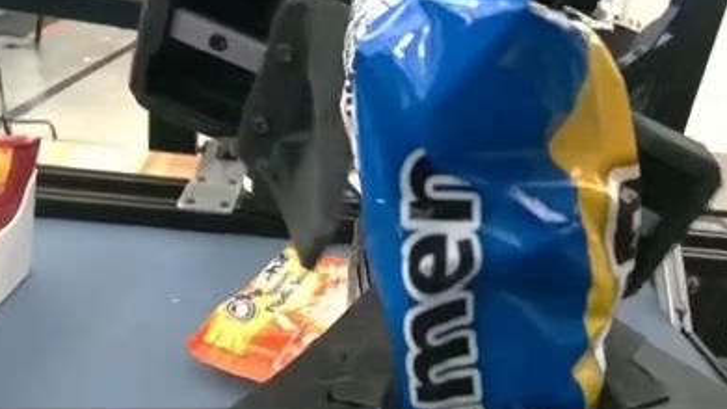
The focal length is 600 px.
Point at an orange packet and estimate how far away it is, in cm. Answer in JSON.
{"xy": [261, 328], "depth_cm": 39.0}
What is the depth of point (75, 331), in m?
0.401
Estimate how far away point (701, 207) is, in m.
0.191
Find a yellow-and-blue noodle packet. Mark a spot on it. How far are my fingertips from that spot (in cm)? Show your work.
Where the fingertips would meet: pixel (464, 287), depth ≈ 11.0 cm
Yellow-and-blue noodle packet: pixel (491, 131), depth ≈ 5.7 cm
Ahead = object depth − fingertip depth = 5.7 − 11.0 = -5.3 cm
Right of the fingertips ≈ -0.2 cm
Down from the fingertips ≈ -2.4 cm
Distance = √(ahead² + right² + down²) = √((-5.3)² + (-0.2)² + (-2.4)²) = 5.8 cm
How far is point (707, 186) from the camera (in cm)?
18.7
